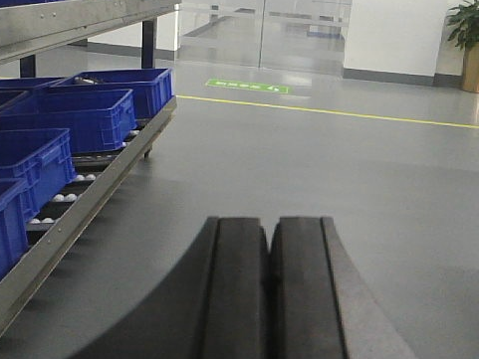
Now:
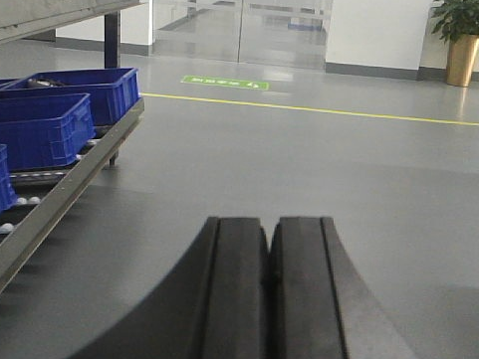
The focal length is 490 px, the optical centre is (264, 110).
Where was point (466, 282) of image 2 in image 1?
[471, 265]
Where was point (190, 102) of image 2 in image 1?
[215, 104]
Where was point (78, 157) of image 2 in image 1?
[123, 144]
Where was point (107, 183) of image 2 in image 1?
[143, 172]
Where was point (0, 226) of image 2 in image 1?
[65, 196]
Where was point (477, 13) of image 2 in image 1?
out of view
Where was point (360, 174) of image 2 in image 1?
[375, 170]
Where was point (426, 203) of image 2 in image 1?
[437, 197]
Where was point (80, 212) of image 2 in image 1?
[121, 196]
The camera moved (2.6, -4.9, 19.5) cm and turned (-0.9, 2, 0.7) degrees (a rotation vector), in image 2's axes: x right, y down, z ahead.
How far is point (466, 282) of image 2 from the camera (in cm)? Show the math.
Match in image 1: (471, 265)
Lens distortion: small
Corrected for the turn = (471, 265) rotated by (0.9, -2, -0.7) degrees = (452, 252)
Disparity in y = 252 − 282 = -30 px
Pixels from centre = 252 − 110 = 142 px
Depth = (focal length × move down − pixels from centre × move ahead) / disparity = (490 × (-4.9) − 142 × 19.5) / (-30) = (-2401 − 2769) / (-30) = -5170 / (-30) = 172.3 cm
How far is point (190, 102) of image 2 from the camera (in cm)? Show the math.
Match in image 1: (215, 104)
Lens distortion: small
Corrected for the turn = (215, 104) rotated by (0.9, -2, -0.7) degrees = (198, 97)
Disparity in x = 198 − 190 = 8 px, too small to triangulate
Depth by eye ≈ 351.3 cm
